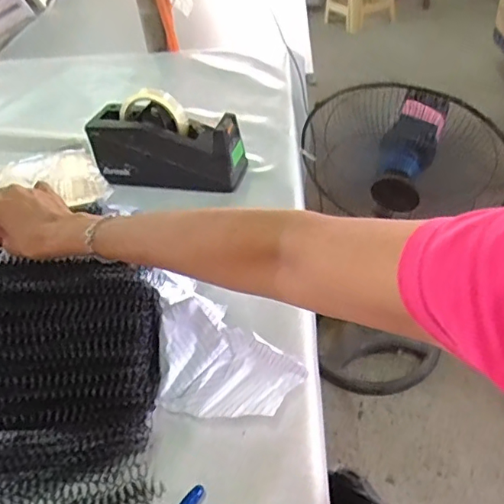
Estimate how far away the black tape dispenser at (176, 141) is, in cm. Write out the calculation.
Endpoints: (85, 134), (244, 146)
Physical span ≈ 22.0 cm
Span in pixels = √((244 - 85)² + (146 - 134)²) = 159 px
Focal length ≈ 520 px
Depth = focal length × physical span / span in pixels = 520 × 22.0 / 159 = 71.9 cm
